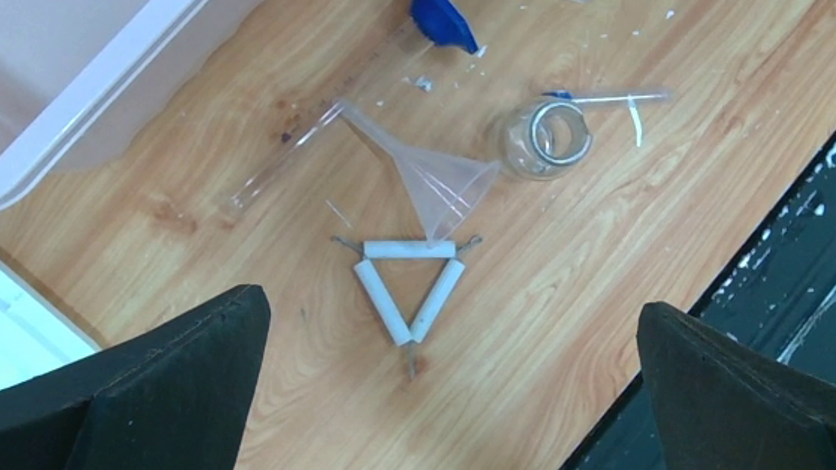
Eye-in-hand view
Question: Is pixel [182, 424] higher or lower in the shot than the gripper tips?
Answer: lower

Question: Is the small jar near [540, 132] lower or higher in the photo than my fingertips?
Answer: higher

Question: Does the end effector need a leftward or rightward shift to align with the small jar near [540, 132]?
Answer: right

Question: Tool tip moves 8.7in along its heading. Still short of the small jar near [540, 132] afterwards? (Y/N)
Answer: N

